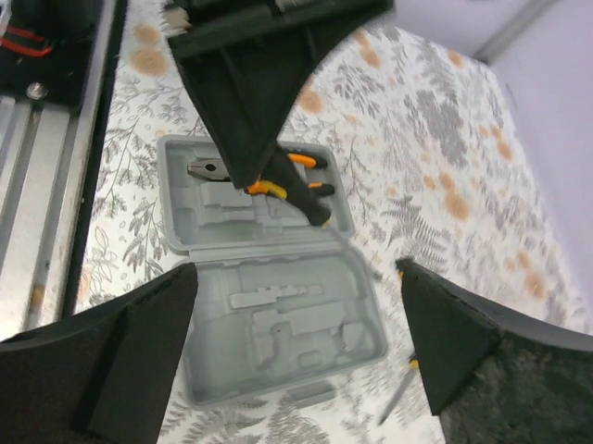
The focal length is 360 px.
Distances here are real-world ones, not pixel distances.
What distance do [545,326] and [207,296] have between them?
27.5 cm

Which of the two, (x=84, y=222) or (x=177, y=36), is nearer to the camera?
(x=177, y=36)

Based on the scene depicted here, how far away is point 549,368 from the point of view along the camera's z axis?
6.1cm

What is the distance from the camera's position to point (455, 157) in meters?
0.584

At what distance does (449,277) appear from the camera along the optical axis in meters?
0.472

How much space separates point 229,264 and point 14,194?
18.5 cm

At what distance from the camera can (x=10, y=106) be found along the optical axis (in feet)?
1.042

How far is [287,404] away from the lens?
1.054 ft

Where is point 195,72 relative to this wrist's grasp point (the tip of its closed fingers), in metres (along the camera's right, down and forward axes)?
(-0.049, -0.092, 0.023)

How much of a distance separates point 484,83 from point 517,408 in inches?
31.90

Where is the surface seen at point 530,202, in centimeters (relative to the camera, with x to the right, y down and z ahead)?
(40.5, -4.2, 63.1)

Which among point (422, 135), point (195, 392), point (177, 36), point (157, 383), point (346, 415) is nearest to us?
point (157, 383)

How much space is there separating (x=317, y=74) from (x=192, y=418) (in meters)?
0.452

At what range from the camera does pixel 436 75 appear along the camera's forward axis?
663mm

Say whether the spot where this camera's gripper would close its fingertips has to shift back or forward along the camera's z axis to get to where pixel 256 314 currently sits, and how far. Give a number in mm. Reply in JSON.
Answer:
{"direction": "forward", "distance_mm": 176}

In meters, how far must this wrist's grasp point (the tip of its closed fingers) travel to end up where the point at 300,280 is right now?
0.222

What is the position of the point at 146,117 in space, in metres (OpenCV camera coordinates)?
(-0.159, -0.113, 0.374)

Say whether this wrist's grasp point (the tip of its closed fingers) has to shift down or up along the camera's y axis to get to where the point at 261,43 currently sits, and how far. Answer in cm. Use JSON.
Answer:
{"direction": "up", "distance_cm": 10.3}

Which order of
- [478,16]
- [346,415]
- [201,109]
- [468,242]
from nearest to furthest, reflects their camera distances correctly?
[201,109] < [346,415] < [468,242] < [478,16]

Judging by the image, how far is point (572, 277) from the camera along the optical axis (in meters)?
0.595

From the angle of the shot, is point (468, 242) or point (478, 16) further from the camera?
point (478, 16)

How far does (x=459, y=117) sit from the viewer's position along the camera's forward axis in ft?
2.098

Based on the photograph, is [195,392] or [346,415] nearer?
[195,392]

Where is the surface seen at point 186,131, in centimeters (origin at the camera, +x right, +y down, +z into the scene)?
(-12.1, -10.2, 38.8)

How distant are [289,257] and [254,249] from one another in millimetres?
38

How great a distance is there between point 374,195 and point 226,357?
0.896ft

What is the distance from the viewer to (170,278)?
12.3cm
